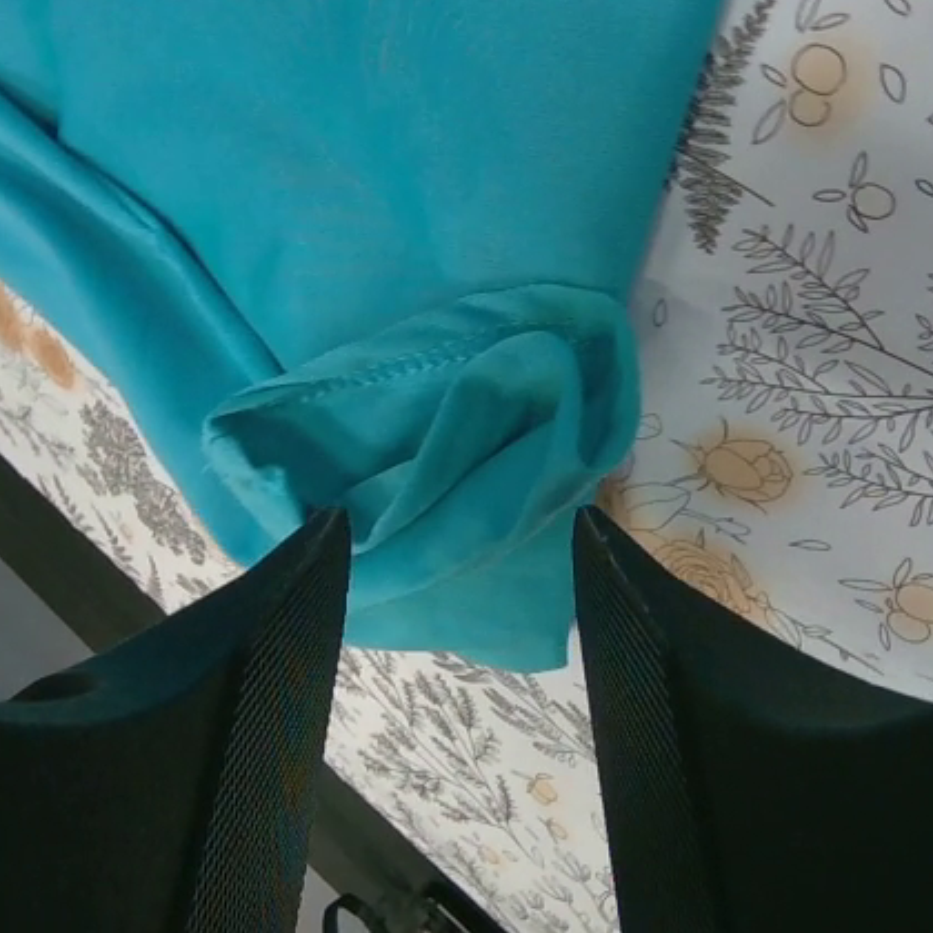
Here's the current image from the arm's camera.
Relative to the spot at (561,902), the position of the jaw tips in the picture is higher.
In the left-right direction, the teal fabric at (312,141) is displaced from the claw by 3.7 centimeters to the left.
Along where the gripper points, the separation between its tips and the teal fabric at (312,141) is 10.7 centimeters.
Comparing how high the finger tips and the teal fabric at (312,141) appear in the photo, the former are lower.
